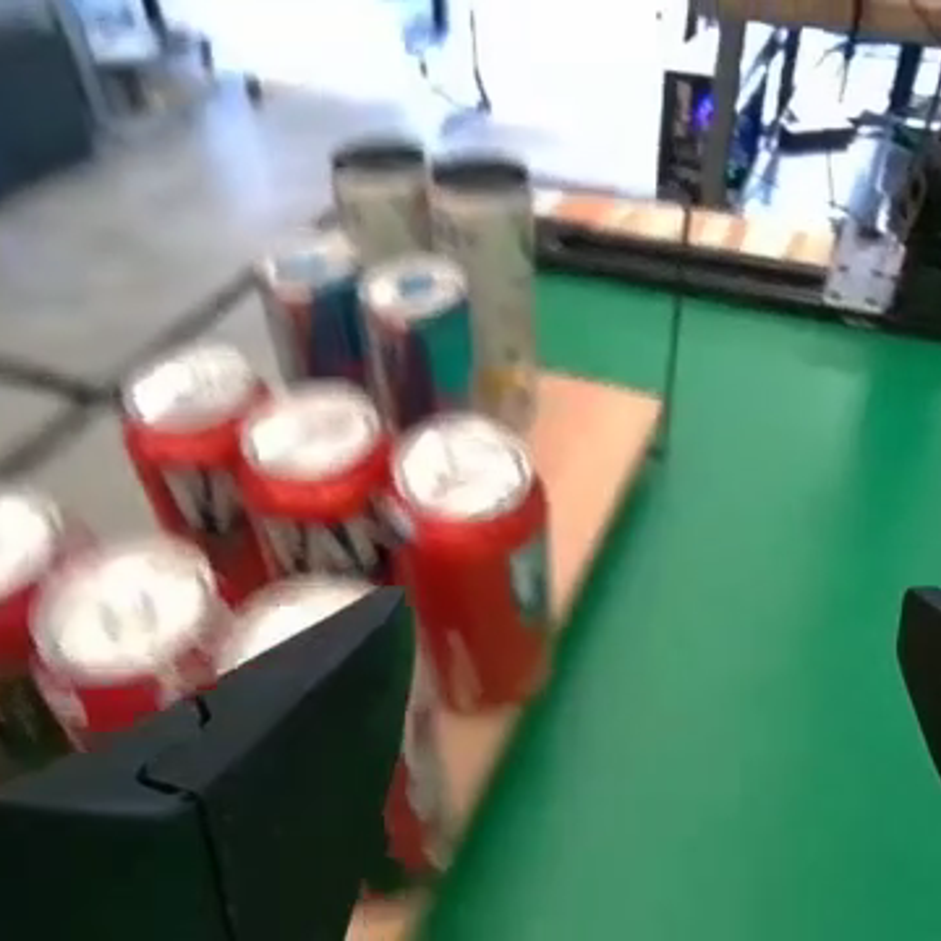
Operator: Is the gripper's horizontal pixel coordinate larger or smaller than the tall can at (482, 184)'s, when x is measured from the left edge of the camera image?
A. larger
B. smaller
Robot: A. larger
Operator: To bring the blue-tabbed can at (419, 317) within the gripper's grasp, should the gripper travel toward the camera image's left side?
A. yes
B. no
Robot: A. yes
